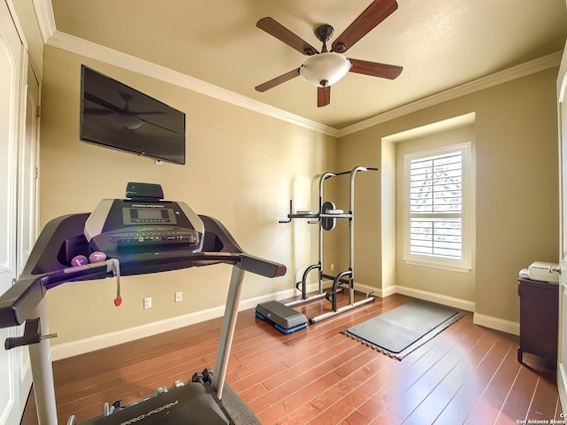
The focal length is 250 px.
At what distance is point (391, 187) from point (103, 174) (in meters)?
3.92

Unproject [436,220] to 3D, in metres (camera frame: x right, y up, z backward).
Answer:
(2.30, -0.12, -3.70)

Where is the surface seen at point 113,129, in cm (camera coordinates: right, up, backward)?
(-125, 61, -182)

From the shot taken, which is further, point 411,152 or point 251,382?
point 411,152

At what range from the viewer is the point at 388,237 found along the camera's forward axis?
13.2 feet

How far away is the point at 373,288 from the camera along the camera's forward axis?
4.01m

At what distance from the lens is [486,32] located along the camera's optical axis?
2135 millimetres

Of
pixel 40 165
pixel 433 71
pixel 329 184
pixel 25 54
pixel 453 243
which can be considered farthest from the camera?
pixel 329 184

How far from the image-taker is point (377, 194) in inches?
156

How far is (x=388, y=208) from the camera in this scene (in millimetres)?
4030

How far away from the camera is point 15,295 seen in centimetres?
64

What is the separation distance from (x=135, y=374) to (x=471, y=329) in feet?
11.1

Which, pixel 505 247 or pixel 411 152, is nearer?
pixel 505 247

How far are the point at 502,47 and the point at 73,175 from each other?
13.5ft

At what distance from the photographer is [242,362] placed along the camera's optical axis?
7.03 feet

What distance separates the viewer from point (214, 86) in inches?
119

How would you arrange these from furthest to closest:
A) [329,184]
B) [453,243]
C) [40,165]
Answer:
[329,184]
[453,243]
[40,165]

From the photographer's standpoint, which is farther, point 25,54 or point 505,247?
point 505,247

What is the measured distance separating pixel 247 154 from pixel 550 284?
3304 millimetres

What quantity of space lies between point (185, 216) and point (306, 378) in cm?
158

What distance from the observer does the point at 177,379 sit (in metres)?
1.90

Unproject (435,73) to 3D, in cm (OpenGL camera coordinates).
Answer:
(170, 156, -276)

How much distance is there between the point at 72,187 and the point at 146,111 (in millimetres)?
986
